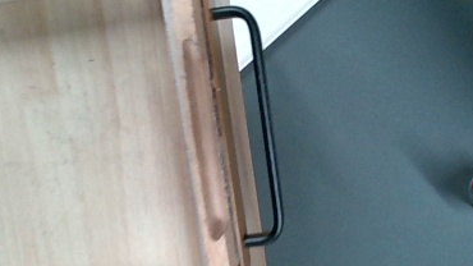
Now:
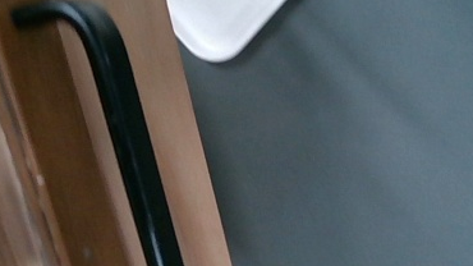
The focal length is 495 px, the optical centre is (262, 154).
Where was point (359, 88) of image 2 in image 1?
[318, 103]
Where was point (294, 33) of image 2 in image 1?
[276, 65]
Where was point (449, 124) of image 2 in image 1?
[375, 127]
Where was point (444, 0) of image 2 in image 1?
[372, 49]
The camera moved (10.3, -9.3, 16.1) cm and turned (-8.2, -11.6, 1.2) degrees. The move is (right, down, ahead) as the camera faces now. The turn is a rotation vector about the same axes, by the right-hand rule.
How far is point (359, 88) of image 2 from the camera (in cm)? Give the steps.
Match in image 1: (318, 103)
Lens distortion: small
Without the rotation = (318, 103) rotated by (8.2, 11.6, -1.2) degrees = (425, 23)
Disparity in x = 425 - 359 = 66 px
Pixels from centre = 425 - 262 = 163 px
Depth = (focal length * move right - pixels from centre * move ahead) / disparity = (495 * 10.3 - 163 * 16.1) / 66 = (5098.5 - 2624.3) / 66 = 2474.2 / 66 = 37.5 cm
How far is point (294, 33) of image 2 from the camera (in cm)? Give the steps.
Match in image 1: (276, 65)
Lens distortion: small
Without the rotation = (276, 65) rotated by (8.2, 11.6, -1.2) degrees = (378, -16)
Disparity in x = 378 - 294 = 84 px
Pixels from centre = 378 - 262 = 116 px
Depth = (focal length * move right - pixels from centre * move ahead) / disparity = (495 * 10.3 - 116 * 16.1) / 84 = (5098.5 - 1867.6) / 84 = 3230.9 / 84 = 38.5 cm
